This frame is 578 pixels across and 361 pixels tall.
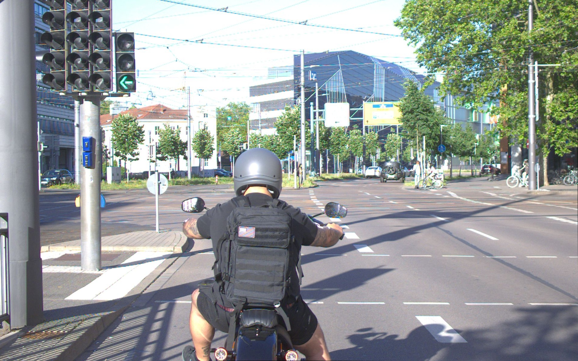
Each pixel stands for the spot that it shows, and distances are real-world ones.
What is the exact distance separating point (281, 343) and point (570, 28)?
6056cm

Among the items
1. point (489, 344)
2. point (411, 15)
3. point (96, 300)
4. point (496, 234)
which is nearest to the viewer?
point (489, 344)

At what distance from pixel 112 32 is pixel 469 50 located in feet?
177

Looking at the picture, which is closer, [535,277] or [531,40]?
[535,277]

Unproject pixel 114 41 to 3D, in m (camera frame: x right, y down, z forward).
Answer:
(-2.27, -1.77, 13.59)

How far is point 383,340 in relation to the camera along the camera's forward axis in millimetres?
9016

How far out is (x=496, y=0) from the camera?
2408 inches

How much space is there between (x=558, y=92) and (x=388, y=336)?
194 ft

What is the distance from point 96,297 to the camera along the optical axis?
11430 mm

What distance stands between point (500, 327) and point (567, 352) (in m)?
1.29

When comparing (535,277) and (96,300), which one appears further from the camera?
(535,277)

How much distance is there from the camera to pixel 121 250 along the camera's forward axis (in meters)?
17.1

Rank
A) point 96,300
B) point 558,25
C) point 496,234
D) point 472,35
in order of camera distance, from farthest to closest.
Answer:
point 472,35
point 558,25
point 496,234
point 96,300

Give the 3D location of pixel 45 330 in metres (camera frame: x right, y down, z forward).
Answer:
(-2.01, 1.27, 8.60)

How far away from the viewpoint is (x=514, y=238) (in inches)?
832

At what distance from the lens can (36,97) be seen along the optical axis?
874cm

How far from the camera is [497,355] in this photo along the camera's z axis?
329 inches

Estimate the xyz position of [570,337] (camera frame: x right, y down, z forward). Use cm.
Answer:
(253, 143, 923)

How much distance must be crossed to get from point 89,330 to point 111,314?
1.28 m

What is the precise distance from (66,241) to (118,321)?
10.3 metres

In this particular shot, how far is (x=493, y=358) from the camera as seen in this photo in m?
8.23

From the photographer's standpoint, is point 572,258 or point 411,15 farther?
point 411,15

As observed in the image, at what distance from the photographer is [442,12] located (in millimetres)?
63977
